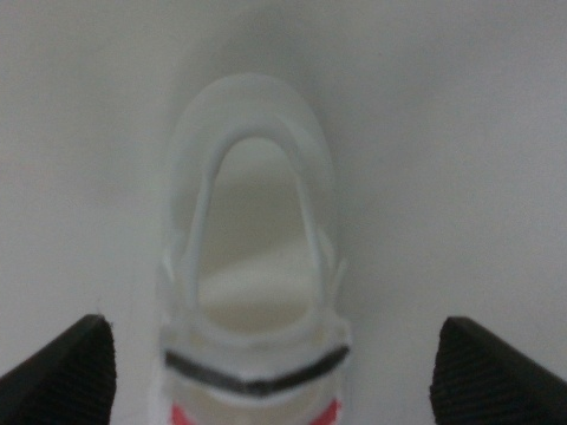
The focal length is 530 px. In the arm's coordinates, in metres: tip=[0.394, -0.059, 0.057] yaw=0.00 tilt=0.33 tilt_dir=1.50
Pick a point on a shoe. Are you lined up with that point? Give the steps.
Shoe: at (255, 337)
Going straight down, the gripper lands at: (270, 352)
Gap right in the image ~ -0.003 m
Gap up in the image ~ 0.003 m
Image right, in the arm's axes = (cos(yaw), sin(yaw)) = (cos(0.00), sin(0.00)) = (1.000, 0.000)
Image up, in the arm's axes = (-sin(yaw), cos(yaw)) = (0.000, 1.000)
Move = gap right * image right + gap up * image up = -0.003 * (1.000, 0.000) + 0.003 * (0.000, 1.000) = (-0.003, 0.003) m
Target = tip + move = (0.394, -0.059) + (-0.003, 0.003) = (0.391, -0.056) m
Distance to move = sqrt((-0.003)**2 + 0.003**2) = 0.004 m
Lined up (within 0.02 m)? 0.004 < 0.02, so yes
